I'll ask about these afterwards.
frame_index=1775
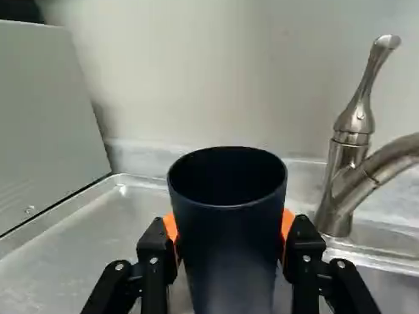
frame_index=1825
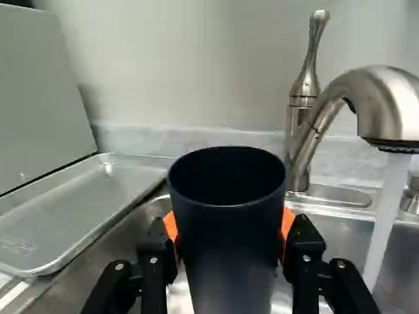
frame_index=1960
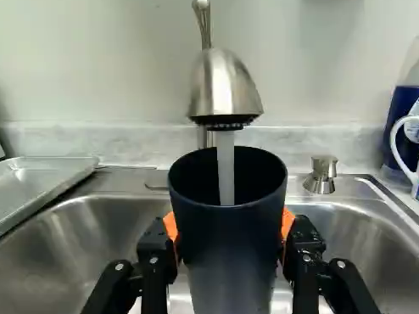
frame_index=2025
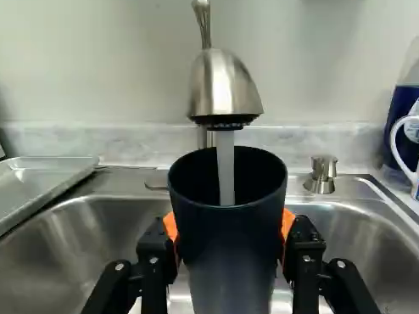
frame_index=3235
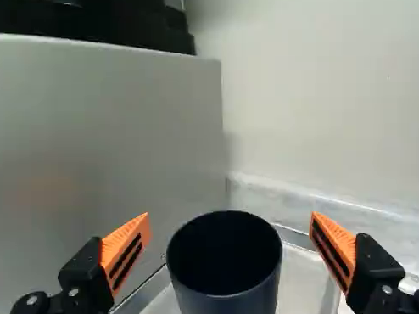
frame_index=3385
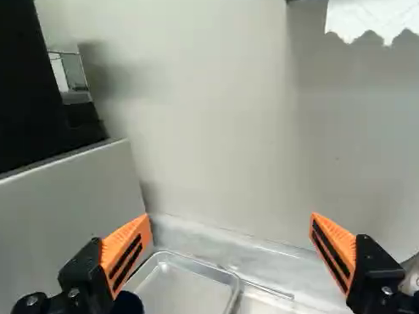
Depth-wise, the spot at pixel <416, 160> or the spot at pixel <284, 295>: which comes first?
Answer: spot at pixel <416, 160>
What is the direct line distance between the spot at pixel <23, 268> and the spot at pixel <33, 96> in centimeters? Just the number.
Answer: 23.6
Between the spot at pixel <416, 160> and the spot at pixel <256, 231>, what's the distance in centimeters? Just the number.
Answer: 30.3
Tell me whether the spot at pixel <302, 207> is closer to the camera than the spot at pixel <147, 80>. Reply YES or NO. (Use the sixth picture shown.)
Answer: YES
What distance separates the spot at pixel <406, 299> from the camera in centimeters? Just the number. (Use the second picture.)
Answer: 23.0
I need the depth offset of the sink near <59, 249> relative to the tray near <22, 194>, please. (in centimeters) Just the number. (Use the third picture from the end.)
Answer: -6.9
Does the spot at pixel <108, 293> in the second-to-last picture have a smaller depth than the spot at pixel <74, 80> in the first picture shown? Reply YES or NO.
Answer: YES
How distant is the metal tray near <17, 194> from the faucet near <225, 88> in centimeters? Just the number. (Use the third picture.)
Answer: 47.4
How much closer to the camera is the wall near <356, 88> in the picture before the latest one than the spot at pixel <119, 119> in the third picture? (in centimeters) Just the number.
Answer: 18.5
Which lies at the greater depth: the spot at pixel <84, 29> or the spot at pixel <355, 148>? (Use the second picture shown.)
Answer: spot at pixel <84, 29>
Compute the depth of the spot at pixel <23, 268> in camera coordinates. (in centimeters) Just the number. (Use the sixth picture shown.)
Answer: 28.1
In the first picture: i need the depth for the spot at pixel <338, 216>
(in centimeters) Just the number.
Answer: 27.0
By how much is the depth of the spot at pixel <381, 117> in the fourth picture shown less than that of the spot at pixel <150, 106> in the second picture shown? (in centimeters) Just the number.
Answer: 14.6
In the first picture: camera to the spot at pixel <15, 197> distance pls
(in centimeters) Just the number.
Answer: 34.3
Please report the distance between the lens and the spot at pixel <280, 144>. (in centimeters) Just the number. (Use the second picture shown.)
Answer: 43.1
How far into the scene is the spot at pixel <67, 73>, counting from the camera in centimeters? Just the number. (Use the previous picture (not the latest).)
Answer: 18.5
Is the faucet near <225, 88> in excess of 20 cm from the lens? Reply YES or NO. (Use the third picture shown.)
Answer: NO
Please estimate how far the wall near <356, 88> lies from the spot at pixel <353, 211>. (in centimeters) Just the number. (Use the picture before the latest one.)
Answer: 20.0
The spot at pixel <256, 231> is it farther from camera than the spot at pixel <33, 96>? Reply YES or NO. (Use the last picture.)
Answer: YES
